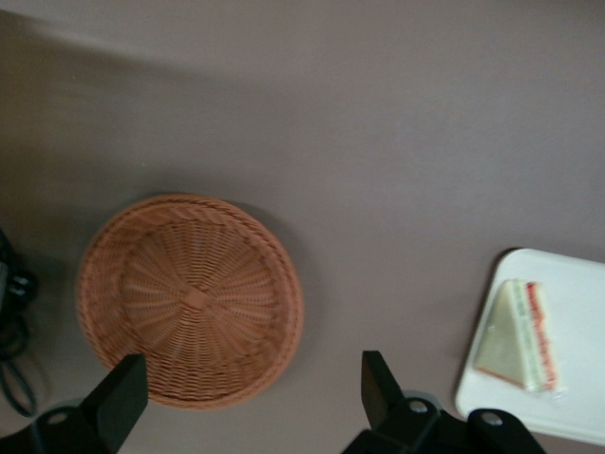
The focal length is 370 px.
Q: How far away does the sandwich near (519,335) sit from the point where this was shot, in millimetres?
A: 470 mm
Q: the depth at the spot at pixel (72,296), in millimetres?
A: 531 mm
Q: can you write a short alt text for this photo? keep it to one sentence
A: a gripper's view of a round wicker basket and a wrapped sandwich on a white tray.
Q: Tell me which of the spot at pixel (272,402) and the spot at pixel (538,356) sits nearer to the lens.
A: the spot at pixel (538,356)
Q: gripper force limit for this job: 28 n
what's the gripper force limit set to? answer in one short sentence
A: the gripper force limit is set to 28 n.
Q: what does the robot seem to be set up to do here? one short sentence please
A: it seems to be set up to move food between a tray and a basket.
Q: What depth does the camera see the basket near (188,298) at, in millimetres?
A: 515 mm
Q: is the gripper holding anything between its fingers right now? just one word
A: no
